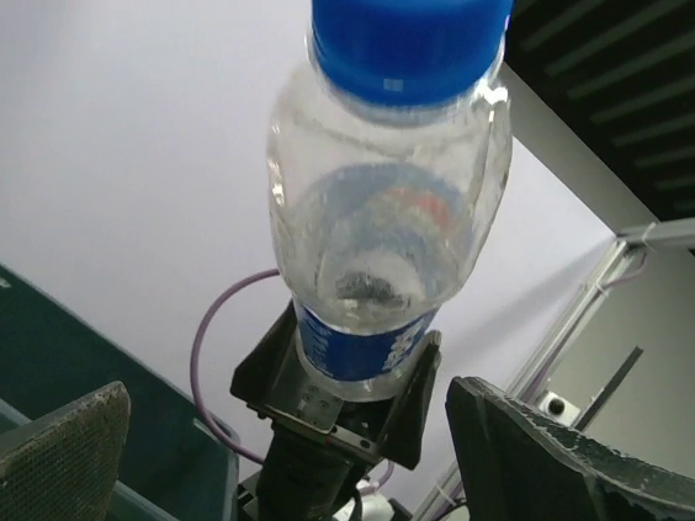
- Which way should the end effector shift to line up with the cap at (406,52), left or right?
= right
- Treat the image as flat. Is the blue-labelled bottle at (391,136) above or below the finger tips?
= above
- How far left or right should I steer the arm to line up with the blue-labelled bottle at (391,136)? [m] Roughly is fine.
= 0.02 right
